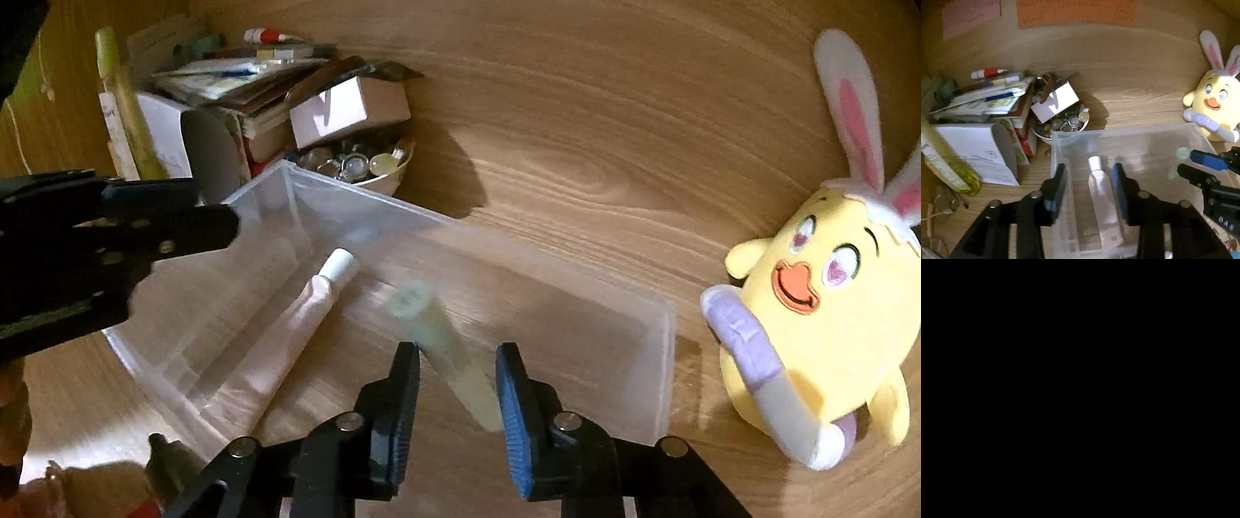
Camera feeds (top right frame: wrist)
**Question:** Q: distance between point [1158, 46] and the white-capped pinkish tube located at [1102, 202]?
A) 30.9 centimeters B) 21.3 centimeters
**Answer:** A)

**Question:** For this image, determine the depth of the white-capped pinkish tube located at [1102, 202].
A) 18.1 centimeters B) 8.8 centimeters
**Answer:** A)

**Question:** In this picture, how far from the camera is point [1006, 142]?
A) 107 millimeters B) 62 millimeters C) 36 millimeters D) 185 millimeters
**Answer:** D)

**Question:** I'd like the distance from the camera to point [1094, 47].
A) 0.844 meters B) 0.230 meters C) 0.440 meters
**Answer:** B)

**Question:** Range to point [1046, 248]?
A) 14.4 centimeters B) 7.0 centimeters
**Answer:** A)

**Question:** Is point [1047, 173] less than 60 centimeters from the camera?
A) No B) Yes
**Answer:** B)

